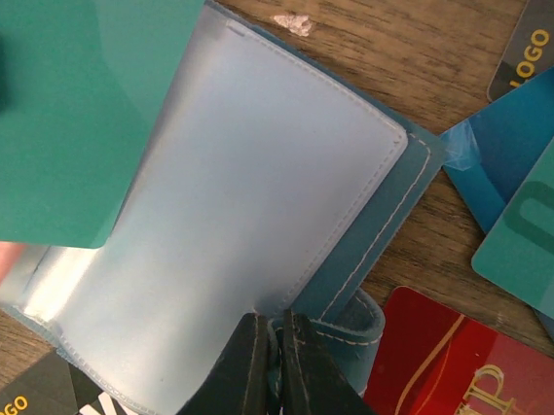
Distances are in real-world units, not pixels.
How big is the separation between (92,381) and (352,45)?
0.118 metres

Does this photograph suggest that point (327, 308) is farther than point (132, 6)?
Yes

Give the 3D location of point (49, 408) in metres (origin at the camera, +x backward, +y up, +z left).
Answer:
(-0.109, -0.059, 0.066)

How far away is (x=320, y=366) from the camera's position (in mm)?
67

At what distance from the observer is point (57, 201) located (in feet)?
0.279

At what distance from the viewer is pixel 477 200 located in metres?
0.097

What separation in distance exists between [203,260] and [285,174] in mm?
29

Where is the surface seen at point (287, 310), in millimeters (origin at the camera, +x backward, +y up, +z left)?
(-93, -25, -3)

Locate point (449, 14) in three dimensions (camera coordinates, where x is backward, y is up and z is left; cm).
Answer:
(-9.6, 4.9, -4.4)

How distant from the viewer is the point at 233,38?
0.297ft

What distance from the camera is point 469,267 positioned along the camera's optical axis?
99 mm

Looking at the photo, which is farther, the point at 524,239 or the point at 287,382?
the point at 524,239

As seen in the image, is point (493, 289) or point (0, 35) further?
point (493, 289)

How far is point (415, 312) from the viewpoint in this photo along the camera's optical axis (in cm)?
10.1

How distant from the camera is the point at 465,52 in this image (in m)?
0.096

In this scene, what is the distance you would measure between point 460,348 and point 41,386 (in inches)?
4.63

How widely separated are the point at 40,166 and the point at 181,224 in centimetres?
3.3

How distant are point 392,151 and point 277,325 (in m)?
0.050

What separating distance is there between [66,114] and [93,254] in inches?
1.47

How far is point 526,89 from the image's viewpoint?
9.4 centimetres

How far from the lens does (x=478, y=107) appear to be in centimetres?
9.7
